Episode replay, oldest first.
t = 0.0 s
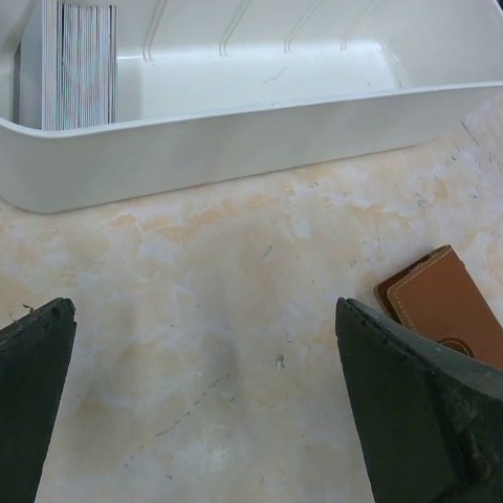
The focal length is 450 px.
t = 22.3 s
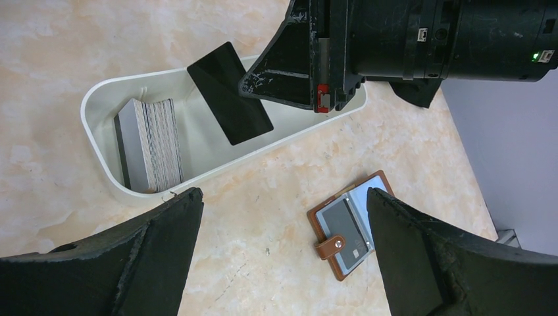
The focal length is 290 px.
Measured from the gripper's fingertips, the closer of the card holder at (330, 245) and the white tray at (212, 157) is the white tray.
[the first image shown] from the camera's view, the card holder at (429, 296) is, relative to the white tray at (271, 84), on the right.
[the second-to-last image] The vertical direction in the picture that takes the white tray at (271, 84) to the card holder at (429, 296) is down.
